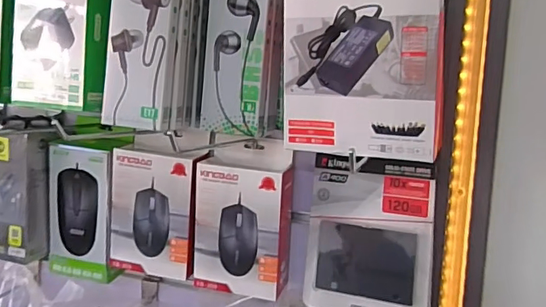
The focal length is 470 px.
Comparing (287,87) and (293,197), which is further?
(293,197)

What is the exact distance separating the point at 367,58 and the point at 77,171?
0.360 meters

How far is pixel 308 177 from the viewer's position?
530mm

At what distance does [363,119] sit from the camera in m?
0.410

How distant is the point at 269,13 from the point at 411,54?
0.476 ft

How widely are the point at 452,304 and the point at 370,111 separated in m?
0.255

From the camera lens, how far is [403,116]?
396 mm

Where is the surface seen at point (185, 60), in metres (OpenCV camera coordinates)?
(-0.085, -0.092, 0.461)

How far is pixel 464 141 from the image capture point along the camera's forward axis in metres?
0.489

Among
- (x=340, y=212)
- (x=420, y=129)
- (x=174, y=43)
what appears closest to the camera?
(x=420, y=129)

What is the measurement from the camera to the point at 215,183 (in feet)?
1.679

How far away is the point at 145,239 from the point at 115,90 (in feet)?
0.612

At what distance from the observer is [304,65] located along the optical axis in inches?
16.49

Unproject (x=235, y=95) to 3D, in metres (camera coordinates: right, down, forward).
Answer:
(-0.036, -0.057, 0.459)

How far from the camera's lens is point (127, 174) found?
0.540 metres

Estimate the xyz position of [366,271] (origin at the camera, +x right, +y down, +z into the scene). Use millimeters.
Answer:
(111, 137, 567)

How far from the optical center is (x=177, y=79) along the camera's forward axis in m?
0.452

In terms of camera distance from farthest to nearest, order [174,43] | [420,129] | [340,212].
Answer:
[340,212]
[174,43]
[420,129]

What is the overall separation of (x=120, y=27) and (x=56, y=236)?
0.286 metres

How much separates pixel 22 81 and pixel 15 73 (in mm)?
10

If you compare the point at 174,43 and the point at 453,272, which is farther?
the point at 453,272

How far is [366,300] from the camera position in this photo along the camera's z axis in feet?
1.624

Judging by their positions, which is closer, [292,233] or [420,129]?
[420,129]
